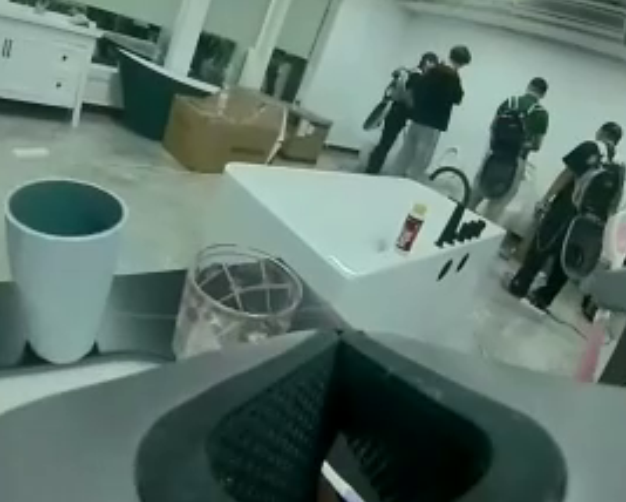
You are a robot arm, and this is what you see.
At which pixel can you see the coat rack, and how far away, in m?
I can't find the coat rack in this picture.

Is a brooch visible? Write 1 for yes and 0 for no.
0

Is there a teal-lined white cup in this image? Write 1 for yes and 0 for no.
1

